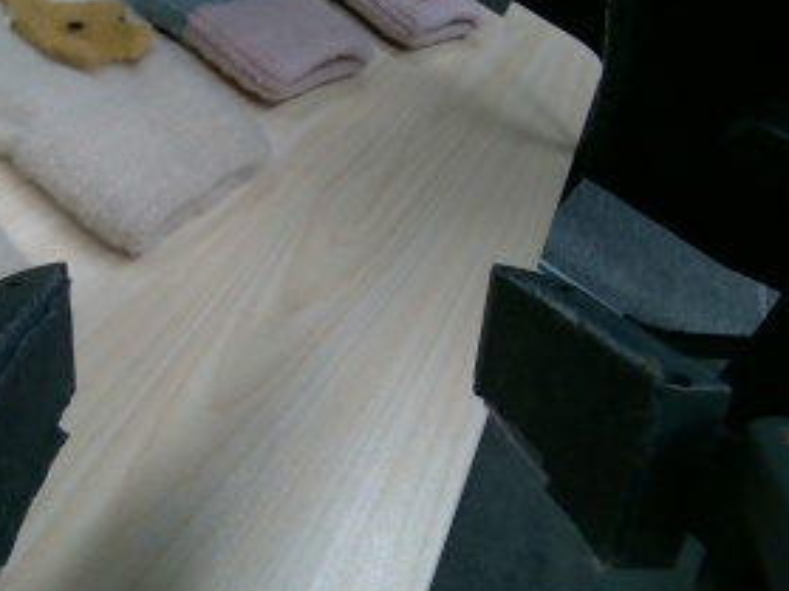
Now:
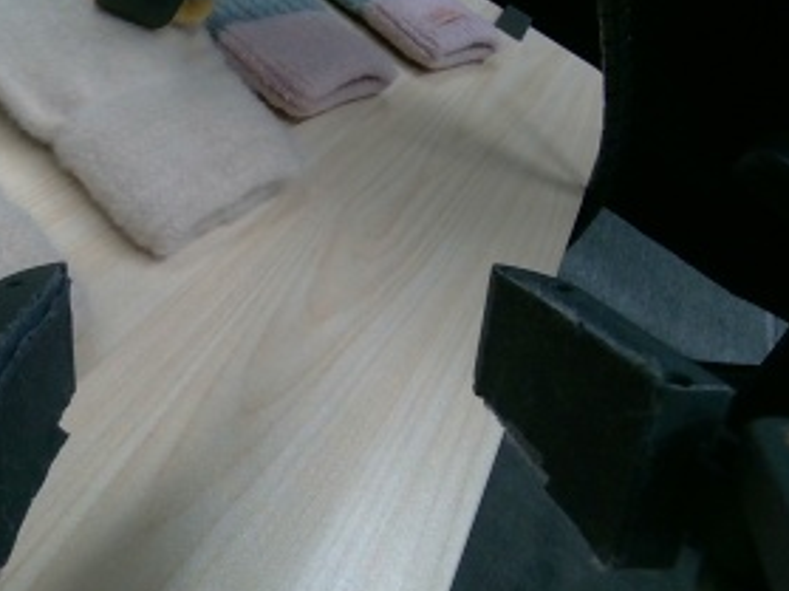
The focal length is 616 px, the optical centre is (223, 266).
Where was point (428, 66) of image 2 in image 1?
[407, 44]
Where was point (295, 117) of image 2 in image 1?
[269, 100]
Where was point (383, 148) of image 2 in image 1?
[361, 130]
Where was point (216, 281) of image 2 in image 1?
[187, 272]
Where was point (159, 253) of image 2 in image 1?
[134, 250]
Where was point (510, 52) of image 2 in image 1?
[492, 27]
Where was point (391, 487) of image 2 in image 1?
[371, 479]
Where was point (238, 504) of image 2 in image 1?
[211, 503]
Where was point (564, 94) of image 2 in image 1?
[548, 69]
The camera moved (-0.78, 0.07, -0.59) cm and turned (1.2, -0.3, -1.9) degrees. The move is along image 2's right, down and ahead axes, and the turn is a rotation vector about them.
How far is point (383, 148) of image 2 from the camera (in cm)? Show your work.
Same point in image 1: (361, 130)
Lens distortion: small
With the camera's turn undone = (361, 130) rotated by (-1.2, 0.3, 1.9) degrees = (368, 148)
Parallax in x = 368 - 383 = -15 px
Pixels from centre = 368 - 223 = 145 px
Depth = (focal length * move right - pixels from centre * move ahead) / parallax = (616 * (-0.78) - 145 * (-0.59)) / (-15) = (-480.48 - (-85.55)) / (-15) = -394.93 / (-15) = 26.3 cm
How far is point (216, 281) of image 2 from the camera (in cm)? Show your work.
Same point in image 1: (187, 272)
Lens distortion: small
With the camera's turn undone = (187, 272) rotated by (-1.2, 0.3, 1.9) degrees = (190, 284)
Parallax in x = 190 - 216 = -26 px
Pixels from centre = 190 - 223 = -33 px
Depth = (focal length * move right - pixels from centre * move ahead) / parallax = (616 * (-0.78) - (-33) * (-0.59)) / (-26) = (-480.48 - 19.47) / (-26) = -499.95 / (-26) = 19.2 cm
